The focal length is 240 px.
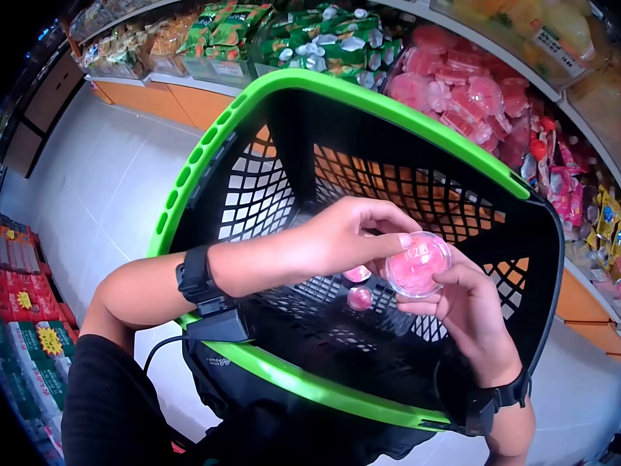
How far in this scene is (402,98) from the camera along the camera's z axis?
31.0 cm

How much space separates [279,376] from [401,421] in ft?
0.493

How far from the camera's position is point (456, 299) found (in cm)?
21.4

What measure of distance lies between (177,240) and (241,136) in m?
0.174

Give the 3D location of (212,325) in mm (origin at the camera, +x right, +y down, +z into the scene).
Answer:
(-93, 85, 197)

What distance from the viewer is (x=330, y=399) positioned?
20.6 centimetres

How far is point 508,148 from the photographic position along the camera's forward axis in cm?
29.8

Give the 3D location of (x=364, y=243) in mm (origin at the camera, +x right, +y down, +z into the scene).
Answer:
(45, 8, 194)

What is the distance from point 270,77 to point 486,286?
0.361 metres

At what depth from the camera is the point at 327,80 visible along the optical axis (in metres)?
0.277

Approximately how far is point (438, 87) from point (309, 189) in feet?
1.258

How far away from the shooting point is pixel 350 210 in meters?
0.206

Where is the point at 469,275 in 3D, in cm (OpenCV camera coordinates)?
(14.3, 3.8, 17.9)

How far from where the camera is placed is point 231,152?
32.7 centimetres

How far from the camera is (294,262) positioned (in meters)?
0.189

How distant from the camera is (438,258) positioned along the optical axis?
219 mm

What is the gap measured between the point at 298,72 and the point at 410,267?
0.290 metres

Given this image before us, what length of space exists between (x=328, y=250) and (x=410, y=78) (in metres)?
0.302
